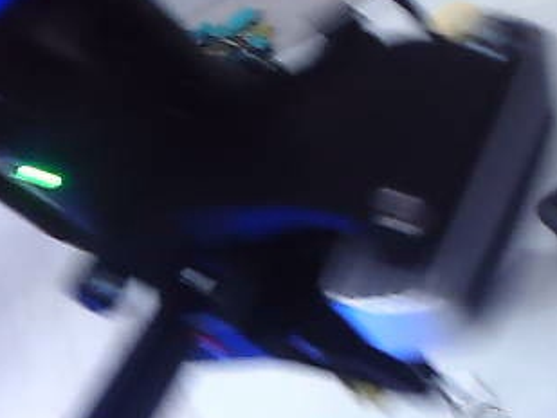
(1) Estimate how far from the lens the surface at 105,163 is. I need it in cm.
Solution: 19.1 centimeters
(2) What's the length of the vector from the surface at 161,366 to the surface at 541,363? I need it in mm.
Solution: 215 millimeters
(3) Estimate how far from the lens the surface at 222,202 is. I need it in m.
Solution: 0.187 meters
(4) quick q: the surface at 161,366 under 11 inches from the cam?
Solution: Yes
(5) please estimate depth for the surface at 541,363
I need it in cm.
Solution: 35.8 centimeters
